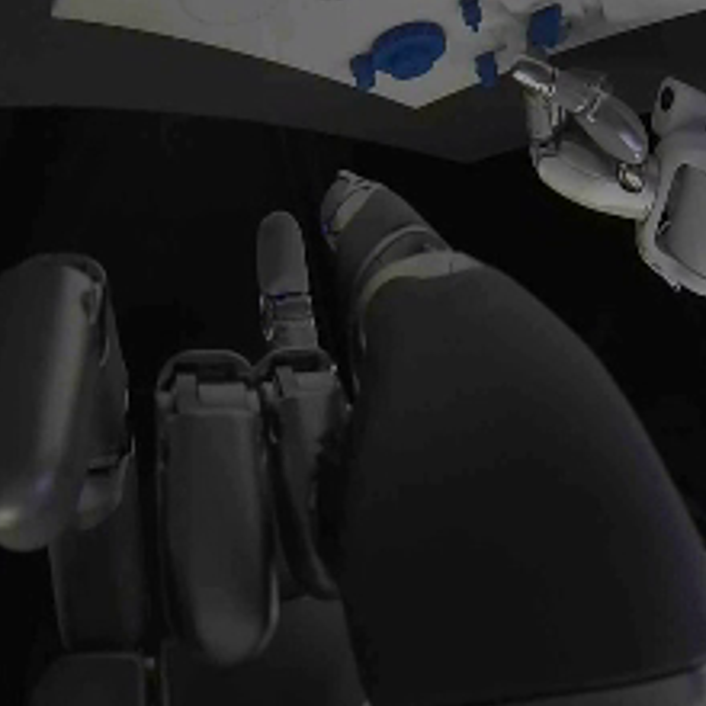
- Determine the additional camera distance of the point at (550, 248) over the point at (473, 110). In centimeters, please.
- That's about 43.9 cm.
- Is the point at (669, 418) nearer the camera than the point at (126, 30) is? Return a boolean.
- false
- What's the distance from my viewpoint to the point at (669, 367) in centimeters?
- Its depth is about 91.3 cm.
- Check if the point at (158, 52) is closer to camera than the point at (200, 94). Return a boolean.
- true
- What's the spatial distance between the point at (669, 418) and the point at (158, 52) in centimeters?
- I get 120.1 cm.
